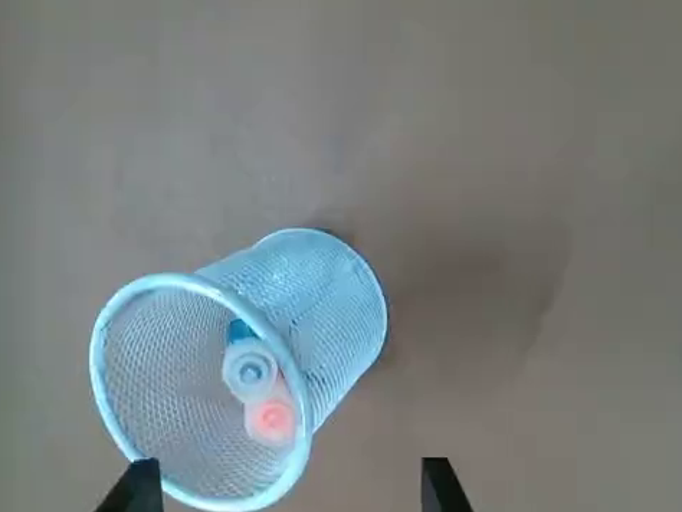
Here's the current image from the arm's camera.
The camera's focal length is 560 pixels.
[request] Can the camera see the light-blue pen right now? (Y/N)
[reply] Y
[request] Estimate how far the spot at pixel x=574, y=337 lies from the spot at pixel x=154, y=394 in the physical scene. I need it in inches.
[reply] approx. 6.8in
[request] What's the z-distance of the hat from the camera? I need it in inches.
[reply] I can't tell, because I don't see any hat.
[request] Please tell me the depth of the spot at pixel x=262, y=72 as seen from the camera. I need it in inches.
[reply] approx. 10.1in
